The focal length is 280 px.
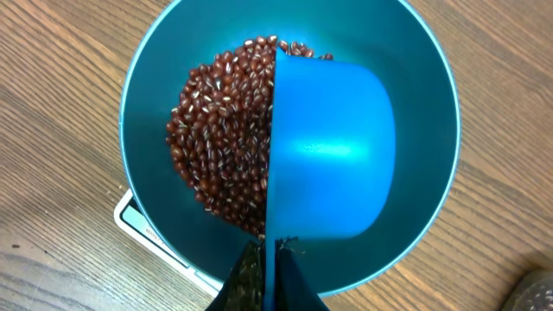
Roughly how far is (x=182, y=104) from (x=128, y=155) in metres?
0.050

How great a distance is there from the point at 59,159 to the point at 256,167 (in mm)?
168

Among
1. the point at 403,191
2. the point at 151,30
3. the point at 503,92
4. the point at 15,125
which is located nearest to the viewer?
the point at 151,30

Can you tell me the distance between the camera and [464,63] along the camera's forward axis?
0.816 feet

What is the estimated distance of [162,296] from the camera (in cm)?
23.3

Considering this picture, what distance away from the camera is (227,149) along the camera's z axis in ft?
0.593

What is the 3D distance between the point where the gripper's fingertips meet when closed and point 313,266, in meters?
0.065

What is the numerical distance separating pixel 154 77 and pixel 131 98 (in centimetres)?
1.8

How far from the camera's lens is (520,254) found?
0.836 ft

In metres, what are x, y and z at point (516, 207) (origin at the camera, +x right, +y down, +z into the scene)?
(0.222, 0.049, 0.254)

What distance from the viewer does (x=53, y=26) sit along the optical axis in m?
0.224

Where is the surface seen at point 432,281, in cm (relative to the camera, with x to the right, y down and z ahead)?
(14.2, 11.4, 24.9)

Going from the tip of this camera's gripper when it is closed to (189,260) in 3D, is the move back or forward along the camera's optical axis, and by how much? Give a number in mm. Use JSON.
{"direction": "forward", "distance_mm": 40}

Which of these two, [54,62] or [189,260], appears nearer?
[189,260]

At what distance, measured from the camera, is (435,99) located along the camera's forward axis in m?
0.149

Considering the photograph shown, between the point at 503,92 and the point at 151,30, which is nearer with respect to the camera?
the point at 151,30

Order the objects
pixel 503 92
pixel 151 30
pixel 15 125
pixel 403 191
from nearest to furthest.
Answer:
1. pixel 151 30
2. pixel 403 191
3. pixel 15 125
4. pixel 503 92

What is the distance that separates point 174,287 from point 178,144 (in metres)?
0.137

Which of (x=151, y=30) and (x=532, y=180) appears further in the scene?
(x=532, y=180)

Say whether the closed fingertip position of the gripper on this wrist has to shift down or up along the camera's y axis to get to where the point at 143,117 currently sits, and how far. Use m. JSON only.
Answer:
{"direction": "up", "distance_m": 0.054}

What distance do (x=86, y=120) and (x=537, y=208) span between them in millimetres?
404

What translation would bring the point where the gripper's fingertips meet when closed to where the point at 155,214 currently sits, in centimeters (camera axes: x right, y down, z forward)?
(-5.7, -0.5, 4.1)

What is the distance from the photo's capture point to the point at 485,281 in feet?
0.829

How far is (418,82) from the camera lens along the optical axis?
154 mm

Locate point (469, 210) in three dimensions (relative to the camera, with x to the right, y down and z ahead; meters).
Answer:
(0.177, 0.051, 0.251)

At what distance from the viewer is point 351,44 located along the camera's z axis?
0.566 feet
